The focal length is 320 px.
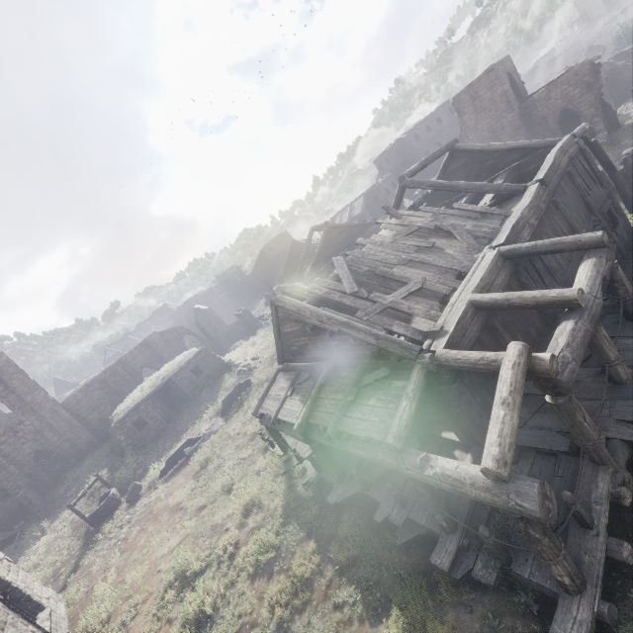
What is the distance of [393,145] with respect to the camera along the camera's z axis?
1850 inches

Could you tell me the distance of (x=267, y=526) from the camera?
1154 centimetres

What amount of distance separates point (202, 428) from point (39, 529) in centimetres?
1221

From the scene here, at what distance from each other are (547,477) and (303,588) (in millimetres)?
7084

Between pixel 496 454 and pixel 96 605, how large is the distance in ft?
56.2

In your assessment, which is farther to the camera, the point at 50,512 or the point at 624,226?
the point at 50,512

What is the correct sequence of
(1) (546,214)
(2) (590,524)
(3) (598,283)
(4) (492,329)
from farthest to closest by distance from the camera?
(1) (546,214) → (4) (492,329) → (3) (598,283) → (2) (590,524)

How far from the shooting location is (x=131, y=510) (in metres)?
17.7

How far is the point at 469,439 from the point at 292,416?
5.75 meters

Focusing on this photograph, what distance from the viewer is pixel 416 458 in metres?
6.70

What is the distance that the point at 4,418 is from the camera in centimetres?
3844

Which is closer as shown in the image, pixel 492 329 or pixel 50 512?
pixel 492 329

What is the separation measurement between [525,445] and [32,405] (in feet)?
112

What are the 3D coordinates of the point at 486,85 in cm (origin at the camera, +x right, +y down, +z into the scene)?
(1609, -2190, 3002)

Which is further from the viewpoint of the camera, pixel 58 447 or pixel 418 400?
pixel 58 447

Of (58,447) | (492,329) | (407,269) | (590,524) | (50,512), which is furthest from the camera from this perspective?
(58,447)

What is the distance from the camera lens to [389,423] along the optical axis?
7.63 m

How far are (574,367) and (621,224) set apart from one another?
13691 mm

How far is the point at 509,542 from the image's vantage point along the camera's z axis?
6.60 metres

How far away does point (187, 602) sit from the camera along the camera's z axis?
1035 centimetres

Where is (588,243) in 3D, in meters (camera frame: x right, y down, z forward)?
(6.93, -1.85, 8.05)

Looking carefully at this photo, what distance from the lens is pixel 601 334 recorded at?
279 inches

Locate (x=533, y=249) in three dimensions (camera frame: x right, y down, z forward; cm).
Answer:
(614, -189, 895)
